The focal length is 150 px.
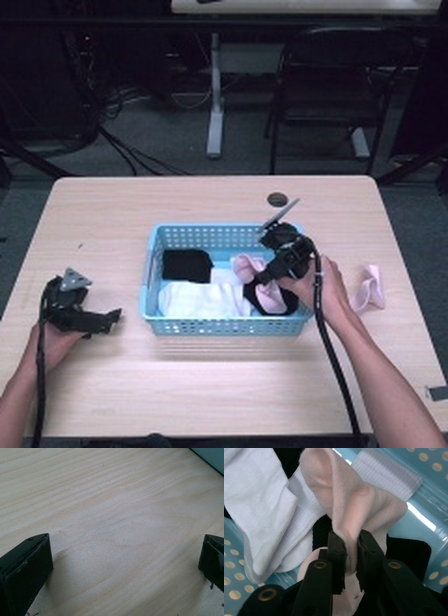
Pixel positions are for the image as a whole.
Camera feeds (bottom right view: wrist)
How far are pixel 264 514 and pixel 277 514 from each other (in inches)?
0.82

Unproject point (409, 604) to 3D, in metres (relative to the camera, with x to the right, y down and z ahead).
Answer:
(0.023, 0.023, 0.049)

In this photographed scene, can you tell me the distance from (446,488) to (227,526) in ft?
0.79

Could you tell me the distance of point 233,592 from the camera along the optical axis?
4.73 inches

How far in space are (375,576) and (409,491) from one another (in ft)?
0.36

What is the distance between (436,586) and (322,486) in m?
0.11

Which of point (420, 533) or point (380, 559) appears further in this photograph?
point (420, 533)

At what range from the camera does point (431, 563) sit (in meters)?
0.14

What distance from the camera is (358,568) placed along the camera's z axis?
8.8 cm

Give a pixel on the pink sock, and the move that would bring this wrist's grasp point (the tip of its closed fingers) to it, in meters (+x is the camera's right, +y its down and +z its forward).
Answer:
(351, 507), offset (0.001, -0.020, -0.028)

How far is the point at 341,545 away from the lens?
84 mm

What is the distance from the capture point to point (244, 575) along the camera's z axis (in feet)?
0.47

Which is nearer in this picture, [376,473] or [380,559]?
[380,559]

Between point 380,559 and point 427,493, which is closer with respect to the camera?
point 380,559

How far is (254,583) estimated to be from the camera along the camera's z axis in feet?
0.46

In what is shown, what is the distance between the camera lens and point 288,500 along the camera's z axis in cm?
13.6

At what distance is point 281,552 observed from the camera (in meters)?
0.15

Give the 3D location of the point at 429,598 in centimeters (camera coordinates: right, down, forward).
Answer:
(3.2, 2.3, 5.1)
